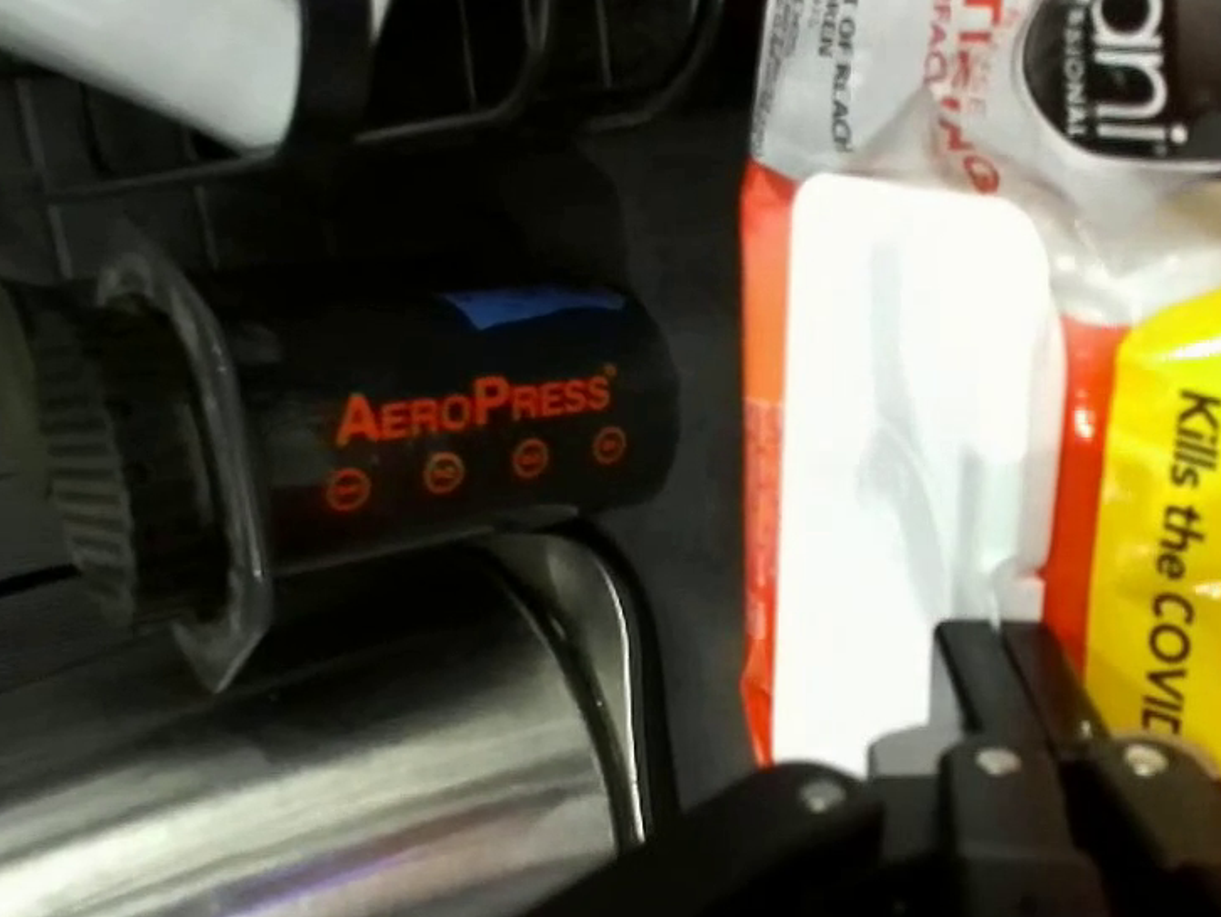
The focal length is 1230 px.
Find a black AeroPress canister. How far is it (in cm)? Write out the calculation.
Location: (281, 423)
Edges: (56, 507), (556, 286)
Apparent size = sqrt((556 - 56)**2 + (507 - 286)**2) = 547 px
Physical size ~ 12.6 cm
Distance from the camera = focal length * physical size / apparent size = 1230 * 12.6 / 547 = 28.3 cm
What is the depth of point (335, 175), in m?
0.438
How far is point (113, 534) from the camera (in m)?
0.251
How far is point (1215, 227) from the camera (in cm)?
15.2
